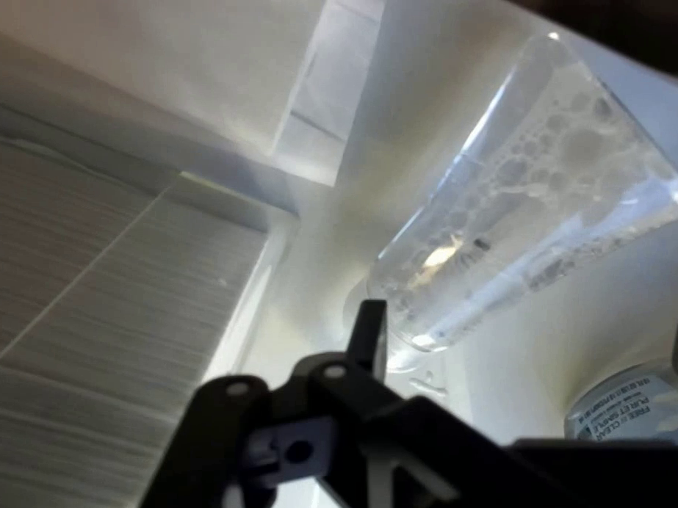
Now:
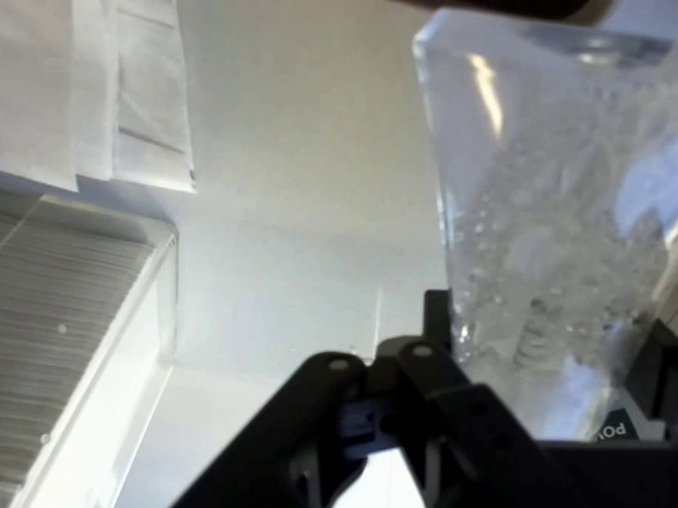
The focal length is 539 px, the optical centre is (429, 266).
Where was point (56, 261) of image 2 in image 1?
[196, 231]
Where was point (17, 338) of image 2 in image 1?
[174, 289]
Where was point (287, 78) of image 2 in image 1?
[455, 85]
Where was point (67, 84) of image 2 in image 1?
[305, 45]
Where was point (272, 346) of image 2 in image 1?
hidden
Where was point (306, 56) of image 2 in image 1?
[478, 67]
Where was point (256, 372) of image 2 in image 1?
hidden
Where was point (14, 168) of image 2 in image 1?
[221, 118]
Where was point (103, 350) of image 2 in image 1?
[249, 314]
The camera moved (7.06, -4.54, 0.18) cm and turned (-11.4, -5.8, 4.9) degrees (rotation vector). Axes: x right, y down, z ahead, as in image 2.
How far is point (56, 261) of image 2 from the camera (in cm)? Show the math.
In image 1: (196, 231)
Lens distortion: small
With the camera's turn undone = (196, 231) rotated by (11.4, 5.8, -4.9) degrees = (246, 142)
Parallax in x = 246 − 56 = 190 px
Pixels from centre = 246 − 429 = -183 px
Depth = (focal length × move right − pixels from centre × move ahead) / parallax = (539 × 7.06 − (-183) × 0.18) / 190 = (3805.34 − (-32.94)) / 190 = 3838.28 / 190 = 20.2 cm
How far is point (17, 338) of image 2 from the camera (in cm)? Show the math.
In image 1: (174, 289)
Lens distortion: small
With the camera's turn undone = (174, 289) rotated by (11.4, 5.8, -4.9) degrees = (235, 201)
Parallax in x = 235 − 17 = 218 px
Pixels from centre = 235 − 429 = -194 px
Depth = (focal length × move right − pixels from centre × move ahead) / parallax = (539 × 7.06 − (-194) × 0.18) / 218 = (3805.34 − (-34.92)) / 218 = 3840.26 / 218 = 17.6 cm
